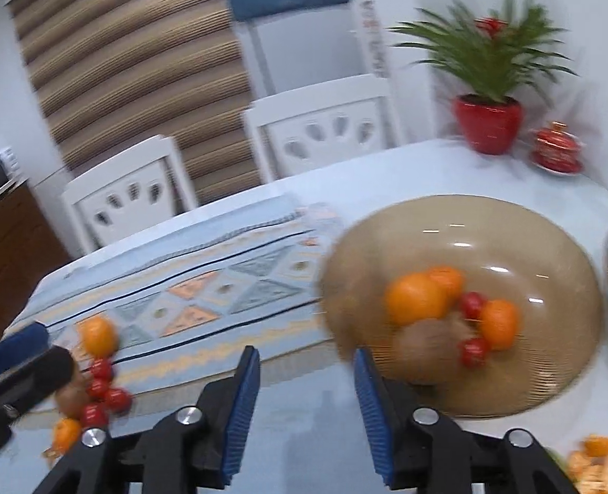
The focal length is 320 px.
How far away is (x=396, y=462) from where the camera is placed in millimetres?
62

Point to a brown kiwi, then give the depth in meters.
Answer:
(427,343), 0.236 meters

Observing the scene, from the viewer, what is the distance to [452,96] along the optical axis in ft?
2.16

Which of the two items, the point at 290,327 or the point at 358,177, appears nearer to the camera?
the point at 290,327

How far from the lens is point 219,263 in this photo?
45.2cm

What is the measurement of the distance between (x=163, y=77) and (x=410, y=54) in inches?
56.49

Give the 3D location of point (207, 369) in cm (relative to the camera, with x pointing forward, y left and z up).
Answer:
(31.1, 10.2, -12.7)

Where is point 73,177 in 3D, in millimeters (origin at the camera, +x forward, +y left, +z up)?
(1658, 1465, 477)

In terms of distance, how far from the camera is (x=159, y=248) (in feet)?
1.86

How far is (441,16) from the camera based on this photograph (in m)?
0.54

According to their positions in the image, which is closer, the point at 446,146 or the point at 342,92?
the point at 446,146

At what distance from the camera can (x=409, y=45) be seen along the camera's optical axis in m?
0.56

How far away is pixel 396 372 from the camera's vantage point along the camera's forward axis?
0.792 ft

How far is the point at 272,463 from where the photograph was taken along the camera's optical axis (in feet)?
0.70

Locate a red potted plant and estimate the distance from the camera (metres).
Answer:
(488, 122), 0.531 metres

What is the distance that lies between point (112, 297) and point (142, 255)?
12.2 centimetres

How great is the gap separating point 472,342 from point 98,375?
1.324ft

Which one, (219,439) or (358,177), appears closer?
(219,439)

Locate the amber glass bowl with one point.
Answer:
(540, 253)

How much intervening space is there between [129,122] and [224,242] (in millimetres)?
1599
